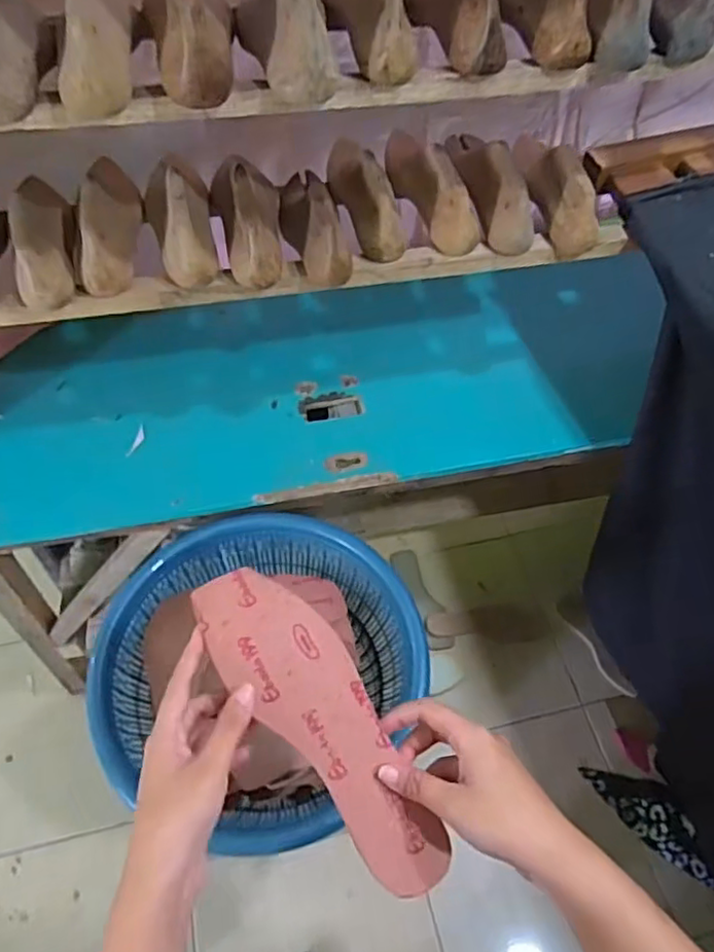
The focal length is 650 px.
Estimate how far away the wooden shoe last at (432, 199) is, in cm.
79.2
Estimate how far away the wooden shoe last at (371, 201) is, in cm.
78.1
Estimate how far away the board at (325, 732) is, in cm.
44.2
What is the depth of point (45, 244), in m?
0.699
